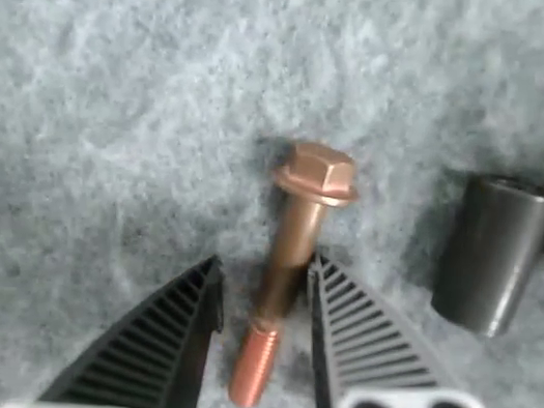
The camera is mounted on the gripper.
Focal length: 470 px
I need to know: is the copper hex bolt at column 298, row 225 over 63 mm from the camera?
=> yes
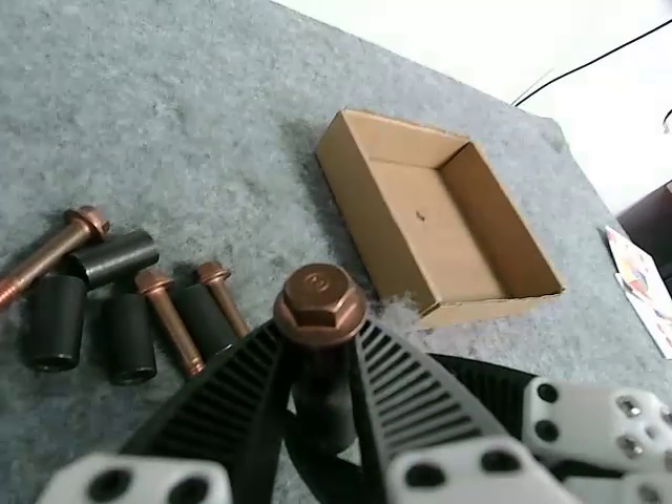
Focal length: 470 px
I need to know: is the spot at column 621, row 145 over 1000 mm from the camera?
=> no
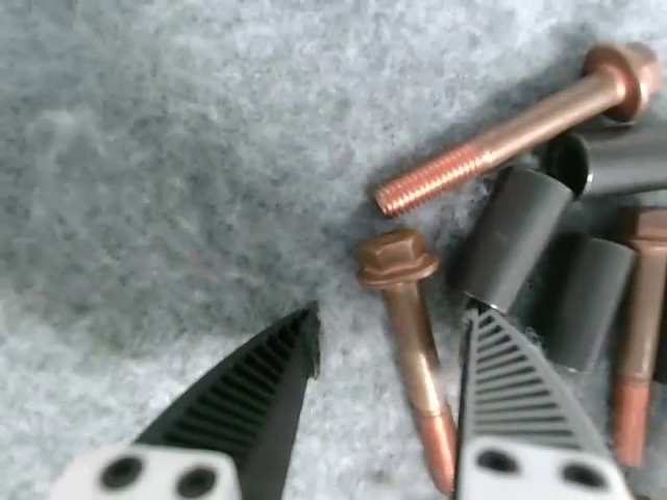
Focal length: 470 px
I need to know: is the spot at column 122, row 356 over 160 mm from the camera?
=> no
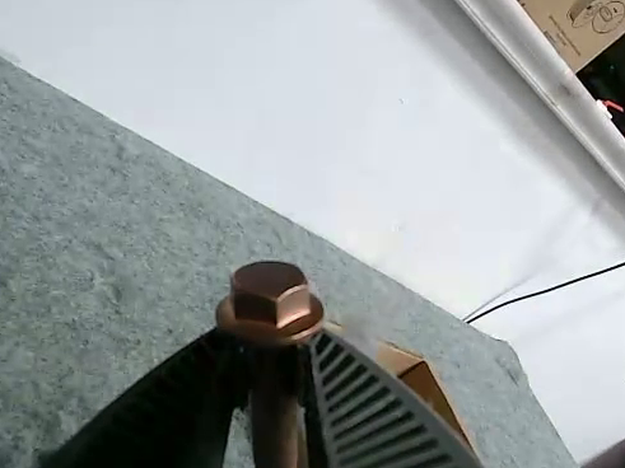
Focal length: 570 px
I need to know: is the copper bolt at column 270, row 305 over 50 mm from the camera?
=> yes
